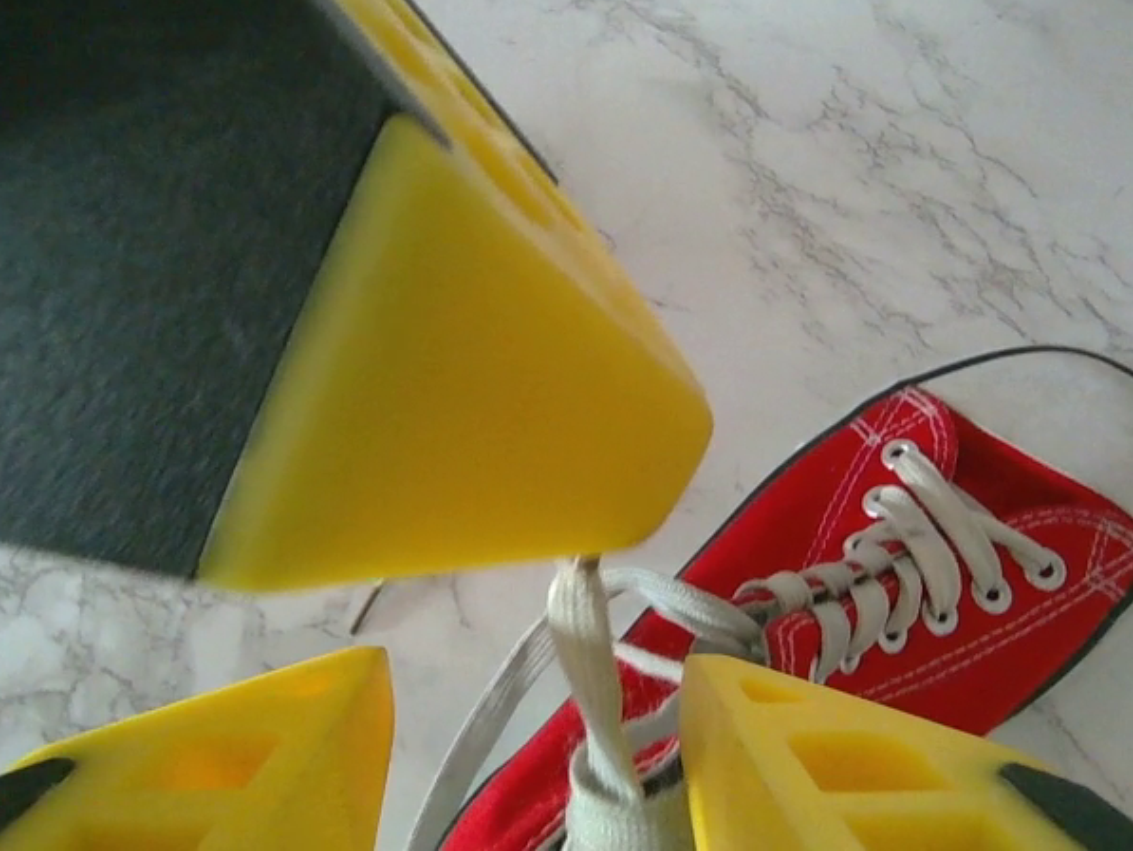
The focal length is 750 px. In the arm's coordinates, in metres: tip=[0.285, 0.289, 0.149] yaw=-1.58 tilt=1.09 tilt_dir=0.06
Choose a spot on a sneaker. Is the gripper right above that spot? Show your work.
Sneaker: pixel (957, 574)
Spot straight below the gripper: (537, 689)
Gap right in the image ≈ 0.091 m
Gap up in the image ≈ 0.048 m
Image right, in the arm's axes = (cos(yaw), sin(yaw)) = (cos(-1.58), sin(-1.58)) = (-0.009, -1.000)
Image up, in the arm's axes = (-sin(yaw), cos(yaw)) = (1.000, -0.009)
Move = gap right × image right + gap up × image up = 0.091 × (-0.009, -1.000) + 0.048 × (1.000, -0.009) = (0.047, -0.091) m
Target = tip + move = (0.285, 0.289) + (0.047, -0.091) = (0.332, 0.198) m
Distance to move = √(0.047² + (-0.091)²) = 0.102 m
Lined up (within 0.02 m)? 0.102 ≥ 0.02, so no
